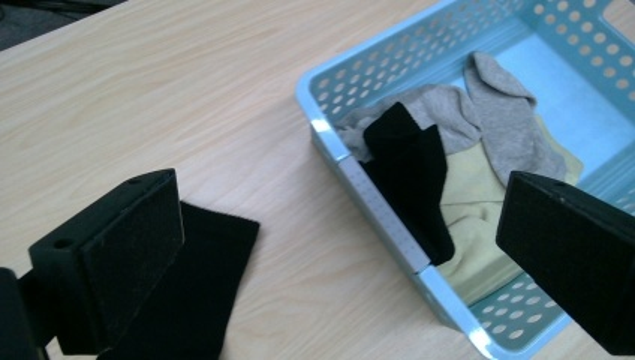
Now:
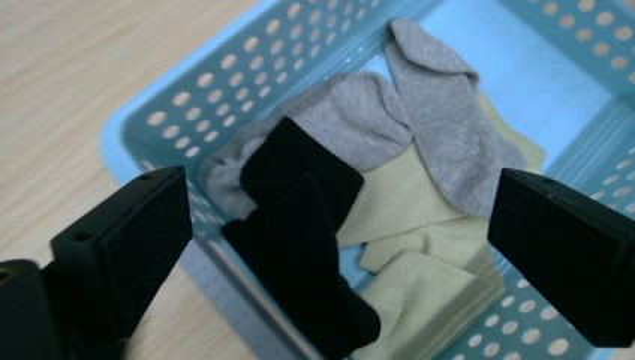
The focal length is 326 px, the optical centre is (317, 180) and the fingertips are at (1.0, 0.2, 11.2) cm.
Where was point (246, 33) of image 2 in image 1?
[390, 39]
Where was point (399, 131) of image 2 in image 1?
[472, 130]
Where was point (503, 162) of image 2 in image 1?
[551, 162]
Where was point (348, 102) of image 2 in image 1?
[434, 105]
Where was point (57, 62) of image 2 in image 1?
[223, 44]
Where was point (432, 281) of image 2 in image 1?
[487, 240]
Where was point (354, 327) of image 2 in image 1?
[441, 240]
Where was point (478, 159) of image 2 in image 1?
[531, 158]
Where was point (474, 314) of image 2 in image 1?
[511, 273]
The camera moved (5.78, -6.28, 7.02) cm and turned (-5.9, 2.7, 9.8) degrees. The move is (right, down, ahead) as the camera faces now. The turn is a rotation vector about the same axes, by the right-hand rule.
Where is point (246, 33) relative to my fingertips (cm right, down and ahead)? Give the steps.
Match in image 1: (390, 39)
Lens distortion: small
Without the rotation = (390, 39) rotated by (5.9, -2.7, -9.8) degrees = (349, -11)
Shift in x = 349 - 246 = 103 px
Pixels from centre = 349 - 317 = 32 px
Depth = (focal length * move right - pixels from centre * move ahead) / shift = (326 * 5.78 - 32 * 7.02) / 103 = (1884.28 - 224.64) / 103 = 1659.64 / 103 = 16.1 cm
Right of the camera = (x - centre x) * depth / focal length = (246 - 317) * 16.1 / 326 = -3.5 cm
Down from the camera = (y - centre y) * depth / focal length = (33 - 180) * 16.1 / 326 = -7.3 cm
Offset = (right, down, depth) - fingertips = (-3.5, -7.3, 16.1) - (1.0, 0.2, 11.2) = (-4.5, -7.5, 4.9) cm
Between the fingers? no
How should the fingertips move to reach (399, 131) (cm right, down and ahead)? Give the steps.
Match in image 1: (472, 130)
Lens distortion: small
Without the rotation = (472, 130) rotated by (5.9, -2.7, -9.8) degrees = (444, 72)
Shift in y = 72 - 131 = -59 px
Pixels from centre = 72 - 180 = -108 px
Depth = (focal length * move down - pixels from centre * move ahead) / shift = (326 * (-6.28) - (-108) * 7.02) / (-59) = (-2047.28 - (-758.16)) / (-59) = -1289.12 / (-59) = 21.8 cm
Right of the camera = (x - centre x) * depth / focal length = (399 - 317) * 21.8 / 326 = 5.5 cm
Down from the camera = (y - centre y) * depth / focal length = (131 - 180) * 21.8 / 326 = -3.3 cm
Offset = (right, down, depth) - fingertips = (5.5, -3.3, 21.8) - (1.0, 0.2, 11.2) = (4.5, -3.5, 10.6) cm
Between the fingers? no
